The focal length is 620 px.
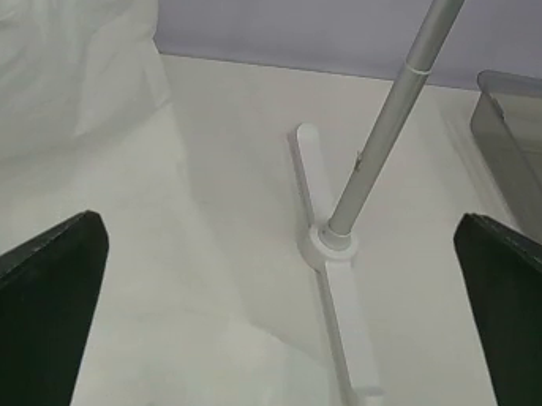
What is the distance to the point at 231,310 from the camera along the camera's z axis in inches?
21.69

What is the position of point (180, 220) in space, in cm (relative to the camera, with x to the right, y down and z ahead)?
(-8.0, 1.5, 55.7)

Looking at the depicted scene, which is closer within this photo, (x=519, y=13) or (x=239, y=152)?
(x=239, y=152)

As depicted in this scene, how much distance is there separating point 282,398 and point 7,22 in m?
0.375

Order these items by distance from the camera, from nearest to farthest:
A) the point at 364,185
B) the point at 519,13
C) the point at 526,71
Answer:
the point at 364,185 < the point at 519,13 < the point at 526,71

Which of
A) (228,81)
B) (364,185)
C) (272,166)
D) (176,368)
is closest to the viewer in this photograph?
(176,368)

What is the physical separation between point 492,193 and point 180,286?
1.582ft

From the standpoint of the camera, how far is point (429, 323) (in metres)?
0.650

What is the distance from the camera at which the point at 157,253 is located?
0.548 m

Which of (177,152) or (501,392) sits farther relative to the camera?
(177,152)

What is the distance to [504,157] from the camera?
32.29 inches

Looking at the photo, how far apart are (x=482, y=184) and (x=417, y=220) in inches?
5.83

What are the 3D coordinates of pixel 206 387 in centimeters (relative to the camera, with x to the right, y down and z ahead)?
(-5.2, 14.9, 51.6)

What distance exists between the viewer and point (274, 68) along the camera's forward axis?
0.900 meters

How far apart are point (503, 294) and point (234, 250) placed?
0.534 metres

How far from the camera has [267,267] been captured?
64.5 cm

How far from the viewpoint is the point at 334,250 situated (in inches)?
25.59

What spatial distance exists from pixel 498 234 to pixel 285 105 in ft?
2.409

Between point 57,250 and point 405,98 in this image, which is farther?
point 405,98

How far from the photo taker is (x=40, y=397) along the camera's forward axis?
11.6cm

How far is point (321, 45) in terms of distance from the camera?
918 mm

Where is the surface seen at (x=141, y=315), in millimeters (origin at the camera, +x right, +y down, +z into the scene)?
(-103, 89, 506)

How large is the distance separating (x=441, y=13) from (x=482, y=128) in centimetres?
45.9
